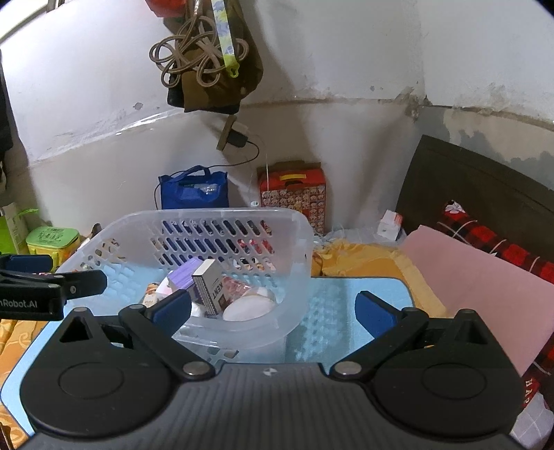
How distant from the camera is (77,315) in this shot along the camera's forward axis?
7.0 centimetres

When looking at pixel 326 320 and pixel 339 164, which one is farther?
pixel 339 164

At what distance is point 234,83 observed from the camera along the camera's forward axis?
60.7cm

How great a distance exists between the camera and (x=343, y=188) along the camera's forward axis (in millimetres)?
1060

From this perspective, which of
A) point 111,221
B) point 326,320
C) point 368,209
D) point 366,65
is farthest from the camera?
point 368,209

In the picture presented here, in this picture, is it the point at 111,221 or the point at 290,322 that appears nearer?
the point at 290,322

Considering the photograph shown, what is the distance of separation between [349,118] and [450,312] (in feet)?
2.556

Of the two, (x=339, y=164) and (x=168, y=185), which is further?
(x=339, y=164)

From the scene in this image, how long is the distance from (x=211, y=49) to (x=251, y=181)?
0.535 m

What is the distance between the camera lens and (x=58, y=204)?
2.771ft

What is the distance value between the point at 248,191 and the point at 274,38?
2.000 feet

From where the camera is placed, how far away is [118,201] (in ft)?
2.978

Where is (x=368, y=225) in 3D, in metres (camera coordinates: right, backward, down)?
(0.450, -1.174, -0.039)

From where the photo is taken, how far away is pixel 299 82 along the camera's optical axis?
82.8cm

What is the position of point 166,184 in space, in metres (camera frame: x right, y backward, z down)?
(-0.369, -0.823, -0.170)

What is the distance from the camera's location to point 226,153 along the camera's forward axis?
2.983 ft

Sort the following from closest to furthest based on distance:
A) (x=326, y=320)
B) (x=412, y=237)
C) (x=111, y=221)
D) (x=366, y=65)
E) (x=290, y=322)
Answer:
(x=290, y=322) < (x=326, y=320) < (x=412, y=237) < (x=366, y=65) < (x=111, y=221)

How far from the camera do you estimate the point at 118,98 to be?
0.725 m

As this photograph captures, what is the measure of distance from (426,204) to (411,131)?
0.345 metres

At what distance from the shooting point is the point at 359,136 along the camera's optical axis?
0.958m

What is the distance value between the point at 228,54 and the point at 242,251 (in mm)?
504

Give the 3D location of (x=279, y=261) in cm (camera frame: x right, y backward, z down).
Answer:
(0.7, -33.3, 3.6)

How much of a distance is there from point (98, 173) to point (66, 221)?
0.306 meters
